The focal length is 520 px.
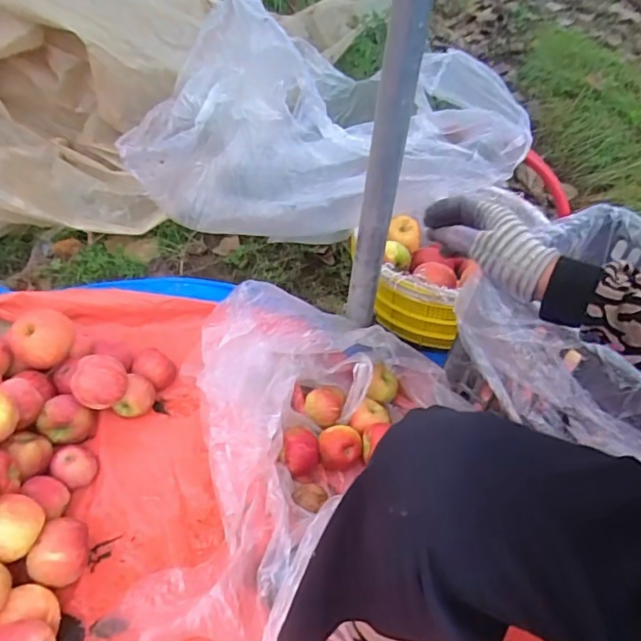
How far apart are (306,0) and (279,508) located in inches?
53.68

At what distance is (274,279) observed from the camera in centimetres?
107.8

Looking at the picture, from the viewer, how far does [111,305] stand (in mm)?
917

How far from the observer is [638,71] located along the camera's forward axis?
5.616ft

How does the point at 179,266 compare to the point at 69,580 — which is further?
the point at 179,266

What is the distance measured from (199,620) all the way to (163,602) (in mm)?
93

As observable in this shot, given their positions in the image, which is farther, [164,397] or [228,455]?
[164,397]

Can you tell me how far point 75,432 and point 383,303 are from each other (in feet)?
1.80

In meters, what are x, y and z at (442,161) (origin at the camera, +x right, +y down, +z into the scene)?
(0.170, -0.223, 0.735)

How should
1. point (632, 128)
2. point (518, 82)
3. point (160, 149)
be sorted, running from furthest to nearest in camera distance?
point (518, 82), point (632, 128), point (160, 149)

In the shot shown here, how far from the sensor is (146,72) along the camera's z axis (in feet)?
3.12

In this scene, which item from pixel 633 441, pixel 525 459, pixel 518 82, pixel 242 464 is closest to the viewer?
pixel 525 459

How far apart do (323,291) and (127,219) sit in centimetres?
43.3

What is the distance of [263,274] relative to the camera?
1074 mm

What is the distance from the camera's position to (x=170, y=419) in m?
0.85

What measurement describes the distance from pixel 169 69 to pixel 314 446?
0.73 m

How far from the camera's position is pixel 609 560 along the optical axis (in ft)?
1.10

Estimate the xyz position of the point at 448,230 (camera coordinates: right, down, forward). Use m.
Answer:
(0.136, -0.096, 0.559)

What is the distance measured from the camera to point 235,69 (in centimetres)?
88.8

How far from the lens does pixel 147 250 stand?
106.3 centimetres

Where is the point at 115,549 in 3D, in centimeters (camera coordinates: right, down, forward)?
(-27.4, 30.5, 70.2)

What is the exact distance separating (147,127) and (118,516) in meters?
0.66

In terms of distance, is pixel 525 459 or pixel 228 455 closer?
pixel 525 459
